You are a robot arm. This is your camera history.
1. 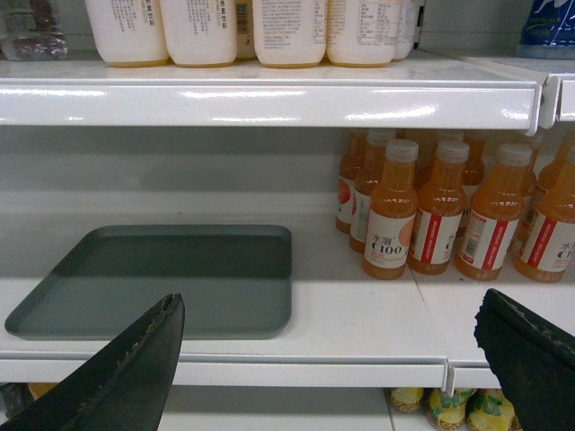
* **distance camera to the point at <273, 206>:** 66.8 cm
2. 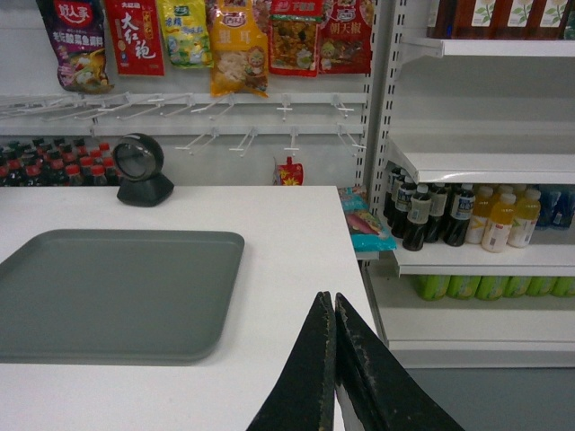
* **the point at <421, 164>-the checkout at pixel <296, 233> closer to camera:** the checkout at pixel <296, 233>
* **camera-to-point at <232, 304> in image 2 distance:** 46.8 cm
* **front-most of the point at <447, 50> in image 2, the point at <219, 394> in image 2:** the point at <219, 394> in image 2
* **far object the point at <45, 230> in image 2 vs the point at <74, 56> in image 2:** the point at <74, 56> in image 2
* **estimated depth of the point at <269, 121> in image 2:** 115.3 cm
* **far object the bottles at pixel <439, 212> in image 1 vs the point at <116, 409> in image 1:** the bottles at pixel <439, 212> in image 1
